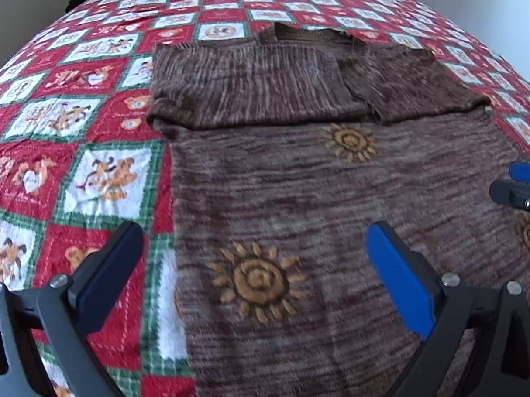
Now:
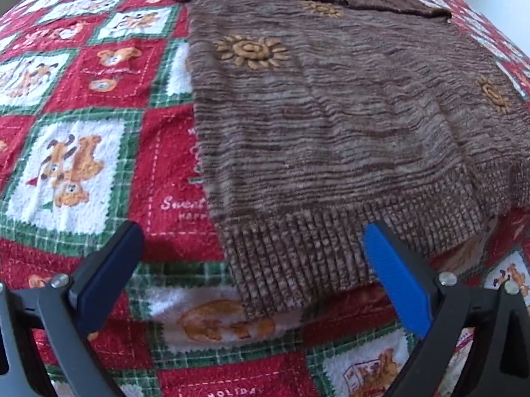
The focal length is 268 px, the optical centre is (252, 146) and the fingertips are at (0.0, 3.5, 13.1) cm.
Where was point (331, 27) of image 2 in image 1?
[364, 190]
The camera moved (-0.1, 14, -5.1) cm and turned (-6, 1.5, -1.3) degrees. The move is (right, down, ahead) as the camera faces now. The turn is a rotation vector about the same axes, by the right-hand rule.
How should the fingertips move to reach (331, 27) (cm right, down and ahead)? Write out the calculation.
Match in image 1: (364, 190)
Lens distortion: too large to triangulate
Depth ≈ 25.4 cm
Right of the camera ≈ 8.3 cm
Down from the camera ≈ -12.6 cm
Offset = (right, down, depth) - fingertips = (8.3, -12.6, 25.4) - (0.0, 3.5, 13.1) = (8.3, -16.1, 12.3) cm
Between the fingers? no
